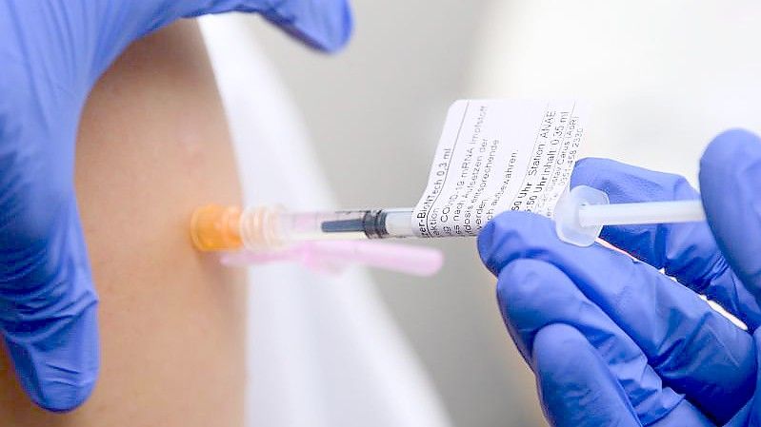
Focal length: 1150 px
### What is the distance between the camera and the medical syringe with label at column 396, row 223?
26.8 centimeters.

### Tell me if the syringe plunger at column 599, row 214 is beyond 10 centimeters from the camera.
Yes.

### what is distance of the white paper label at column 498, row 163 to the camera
24.7 centimeters.

